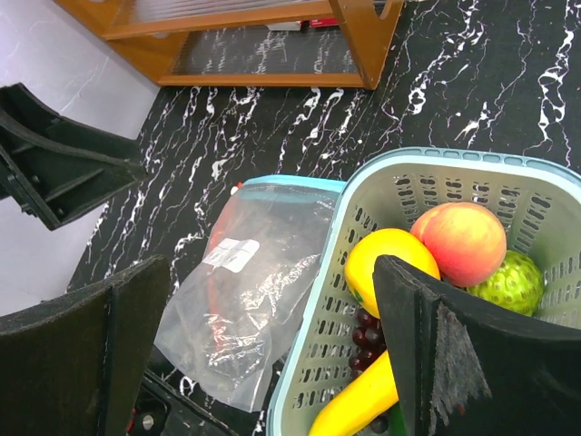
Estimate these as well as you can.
* **the peach-coloured fruit at column 458, row 242 distance to camera (centimetres):** 29.8
* **depth offset the spot at pixel column 249, row 239 relative to the spot at pixel column 403, row 374 (centimetres):** 26.6
* **distance from camera to the spot at pixel column 70, row 231 (centimetres):** 73.9
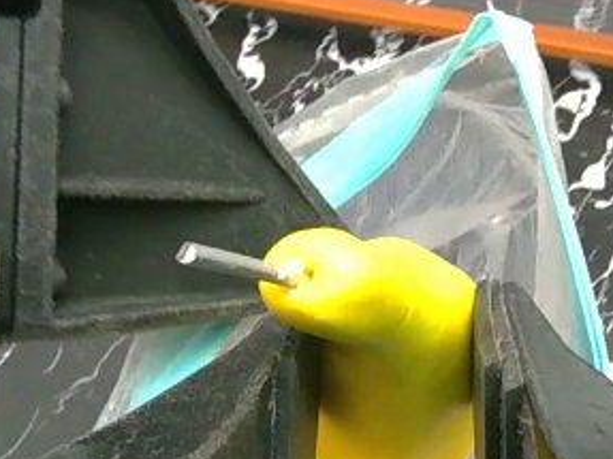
* **the spot at pixel column 327, row 391 distance to camera (centimetres):** 12.2
* **depth offset the spot at pixel column 118, row 52 relative to the spot at pixel column 5, row 122 (centimetres):** 2.2
* **distance from camera to the spot at pixel column 41, row 199 (centimetres):** 13.4
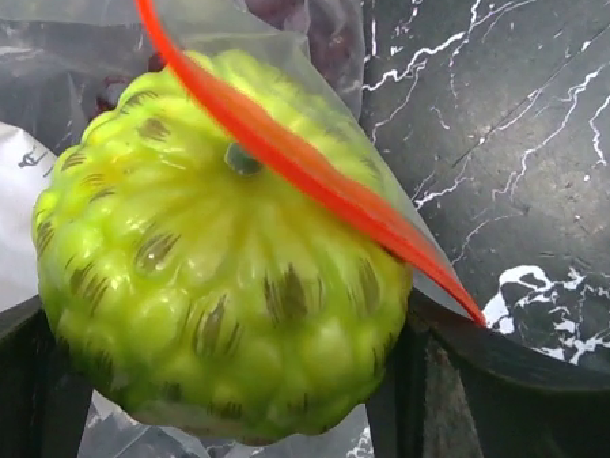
* **the orange zipper at column 275, row 154 distance to camera (centimetres):** 9.6
* **distance from camera to the spot at pixel column 50, row 325 (centimetres):** 9.8
